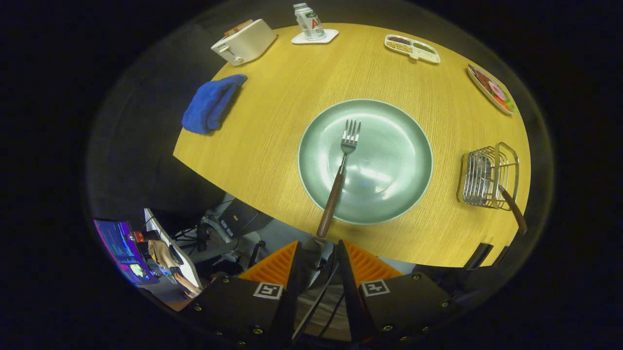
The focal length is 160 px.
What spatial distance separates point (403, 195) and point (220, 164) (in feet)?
1.25

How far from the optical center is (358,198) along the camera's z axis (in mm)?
235

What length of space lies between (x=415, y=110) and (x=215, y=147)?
455mm

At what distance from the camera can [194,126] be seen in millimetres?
303

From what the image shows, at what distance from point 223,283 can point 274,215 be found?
0.707 ft

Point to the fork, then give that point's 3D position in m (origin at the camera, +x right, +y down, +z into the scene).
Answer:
(340, 167), at (0.038, -0.023, 0.238)

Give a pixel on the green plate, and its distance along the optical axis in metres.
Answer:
[404,146], 0.220 metres

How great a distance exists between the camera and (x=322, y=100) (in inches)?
10.62

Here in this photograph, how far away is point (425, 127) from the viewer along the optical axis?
21.4 centimetres

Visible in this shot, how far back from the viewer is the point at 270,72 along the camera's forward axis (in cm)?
31.8

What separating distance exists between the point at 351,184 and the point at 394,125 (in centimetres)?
13.6

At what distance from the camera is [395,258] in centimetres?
21.3

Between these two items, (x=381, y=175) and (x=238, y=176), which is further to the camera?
(x=238, y=176)

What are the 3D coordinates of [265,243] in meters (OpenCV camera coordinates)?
(-0.402, 0.569, 1.132)

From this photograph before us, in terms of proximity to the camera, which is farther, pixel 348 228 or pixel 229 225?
pixel 229 225

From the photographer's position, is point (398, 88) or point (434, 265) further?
point (398, 88)

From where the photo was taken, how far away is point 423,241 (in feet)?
0.67

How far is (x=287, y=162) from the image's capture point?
0.908ft

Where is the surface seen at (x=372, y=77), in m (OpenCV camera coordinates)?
(0.118, -0.246, 0.246)

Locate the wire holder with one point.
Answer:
[486,177]

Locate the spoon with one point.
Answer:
(511,206)
